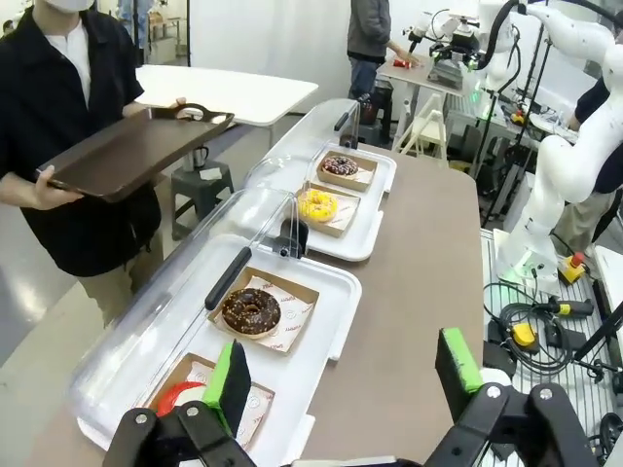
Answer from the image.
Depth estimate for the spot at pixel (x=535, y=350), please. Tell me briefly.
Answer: Relative to the camera, the spot at pixel (x=535, y=350) sits at a depth of 70.8cm.
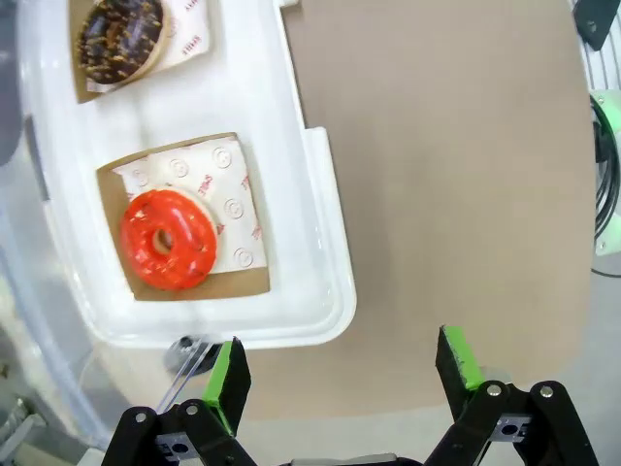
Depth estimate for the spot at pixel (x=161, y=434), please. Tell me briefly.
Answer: Relative to the camera, the spot at pixel (x=161, y=434) sits at a depth of 9.2cm.
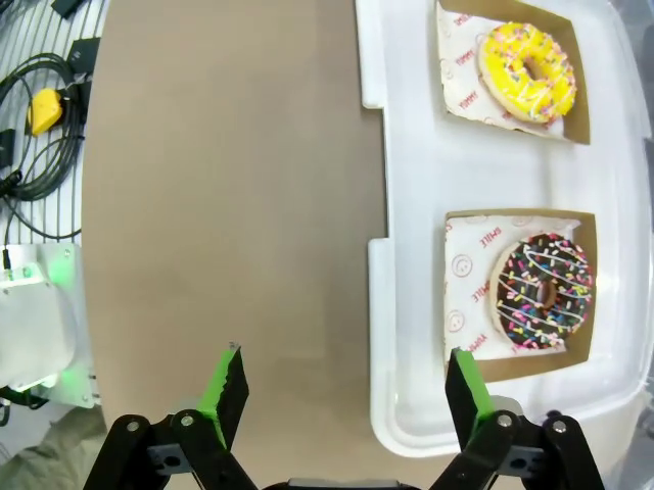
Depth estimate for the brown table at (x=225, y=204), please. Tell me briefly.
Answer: Relative to the camera, the brown table at (x=225, y=204) sits at a depth of 28.9cm.
